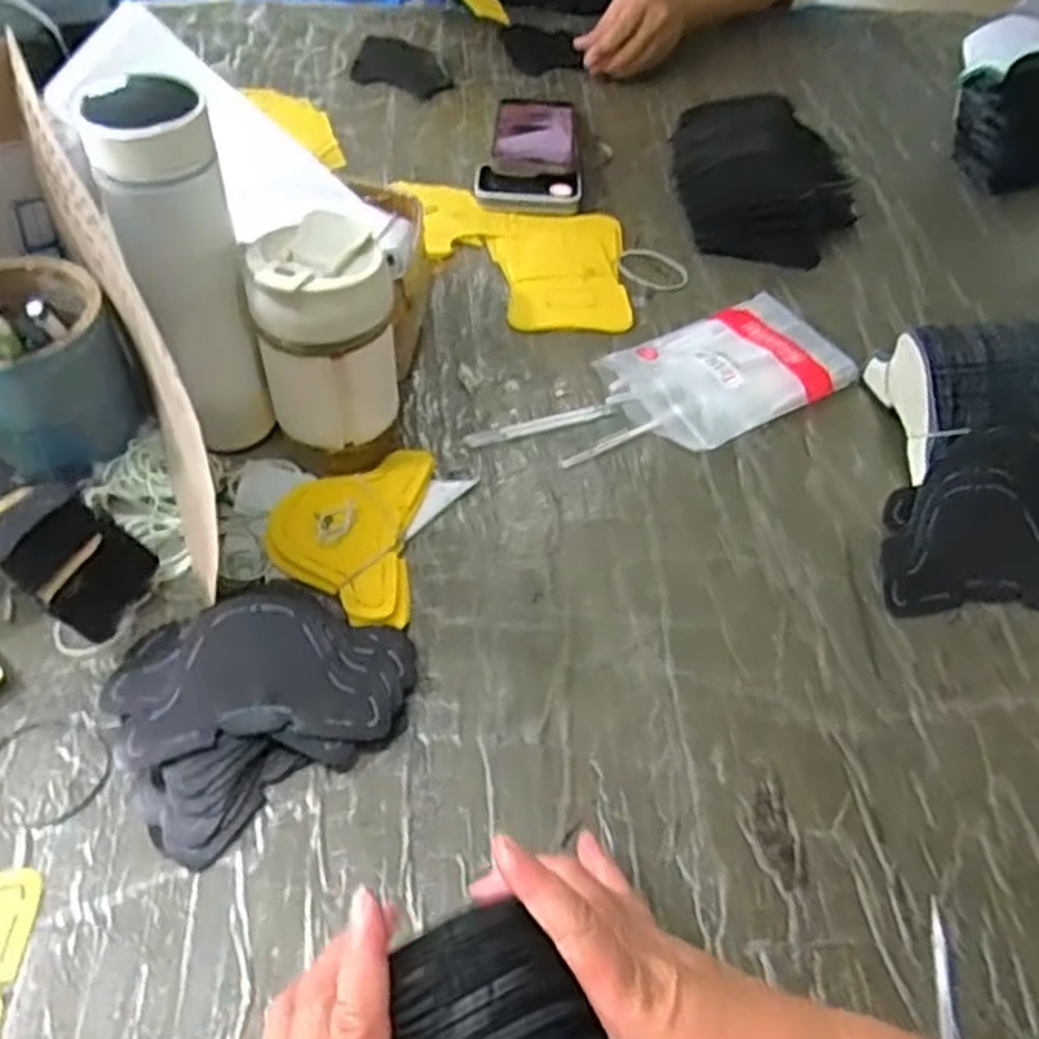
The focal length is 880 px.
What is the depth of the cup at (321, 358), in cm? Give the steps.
Edge pixels: (304, 217), (364, 469)
Real size: about 16.3 cm
Size in pixels = sqrt((364 - 304)^2 + (469 - 217)^2) = 259 px
Depth = focal length * real size / size in pixels = 880 * 16.3 / 259 = 55.4 cm
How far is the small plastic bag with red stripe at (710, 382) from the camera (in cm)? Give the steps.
Edge pixels: (626, 418), (825, 338)
Real size: about 16.2 cm
Size in pixels = sqrt((825 - 626)^2 + (418 - 338)^2) = 214 px
Depth = focal length * real size / size in pixels = 880 * 16.2 / 214 = 66.6 cm
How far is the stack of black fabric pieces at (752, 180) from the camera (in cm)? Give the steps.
Edge pixels: (673, 178), (851, 179)
Real size: about 15.9 cm
Size in pixels = sqrt((851 - 673)^2 + (179 - 178)^2) = 178 px
Depth = focal length * real size / size in pixels = 880 * 15.9 / 178 = 78.6 cm
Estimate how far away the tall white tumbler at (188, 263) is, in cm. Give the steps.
Edge pixels: (127, 75), (250, 449)
Real size: about 23.4 cm
Size in pixels = sqrt((250 - 127)^2 + (449 - 75)^2) = 394 px
Depth = focal length * real size / size in pixels = 880 * 23.4 / 394 = 52.3 cm
